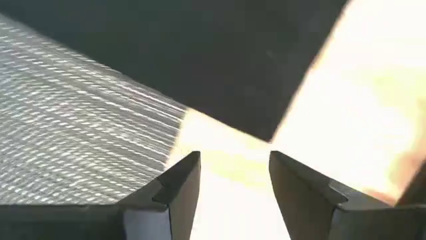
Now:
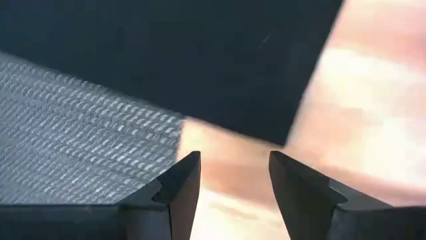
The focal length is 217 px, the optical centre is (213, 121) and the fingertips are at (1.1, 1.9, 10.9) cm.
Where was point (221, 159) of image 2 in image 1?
[218, 146]
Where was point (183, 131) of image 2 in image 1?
[184, 121]
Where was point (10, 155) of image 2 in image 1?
out of view
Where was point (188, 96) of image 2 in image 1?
[194, 90]
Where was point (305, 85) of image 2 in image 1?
[295, 89]
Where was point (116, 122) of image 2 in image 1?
[119, 104]
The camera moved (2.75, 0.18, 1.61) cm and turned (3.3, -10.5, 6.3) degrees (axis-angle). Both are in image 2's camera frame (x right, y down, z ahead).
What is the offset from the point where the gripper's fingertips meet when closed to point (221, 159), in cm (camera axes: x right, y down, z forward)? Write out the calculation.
Match in image 1: (218, 146)
Lens distortion: small
With the camera's turn undone = (218, 146) rotated by (-3.3, 10.5, -6.3) degrees = (262, 157)
Shift in x = 262 - 221 = 41 px
Pixels from centre = 262 - 213 = 49 px
Depth = (focal length * move right - pixels from centre * move ahead) / shift = (217 * 2.75 - 49 * 1.61) / 41 = (596.75 - 78.89) / 41 = 517.86 / 41 = 12.6 cm
Right of the camera = (x - centre x) * depth / focal length = (221 - 213) * 12.6 / 217 = 0.5 cm
Down from the camera = (y - centre y) * depth / focal length = (159 - 121) * 12.6 / 217 = 2.2 cm
From the fingertips = (right, down, depth) - fingertips = (0.5, 2.2, 12.6) - (1.1, 1.9, 10.9) = (-0.6, 0.3, 1.7) cm
Between the fingers? maybe
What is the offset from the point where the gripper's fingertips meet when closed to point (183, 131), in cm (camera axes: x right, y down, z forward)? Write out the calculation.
Match in image 1: (184, 121)
Lens distortion: small
With the camera's turn undone = (184, 121) rotated by (-3.3, 10.5, -6.3) degrees = (225, 134)
Shift in x = 225 - 183 = 42 px
Pixels from centre = 225 - 213 = 12 px
Depth = (focal length * move right - pixels from centre * move ahead) / shift = (217 * 2.75 - 12 * 1.61) / 42 = (596.75 - 19.32) / 42 = 577.43 / 42 = 13.7 cm
Right of the camera = (x - centre x) * depth / focal length = (183 - 213) * 13.7 / 217 = -1.9 cm
Down from the camera = (y - centre y) * depth / focal length = (131 - 121) * 13.7 / 217 = 0.6 cm
From the fingertips = (right, down, depth) - fingertips = (-1.9, 0.6, 13.7) - (1.1, 1.9, 10.9) = (-3.0, -1.3, 2.8) cm
Between the fingers? no
